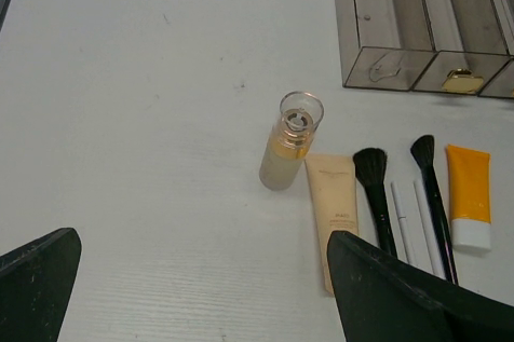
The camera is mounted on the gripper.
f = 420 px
To drag the orange tube at (469, 193) toward the centre of the photo, which way should it be pulled, right or left?
A. left B. right
Answer:
A.
To widen the gap between the orange tube at (469, 193) and the beige tube at (334, 215) by nudging only the beige tube at (334, 215), which side of the beige tube at (334, 215) do you touch, right or left, in the camera's view?
A. right B. left
Answer:
A.
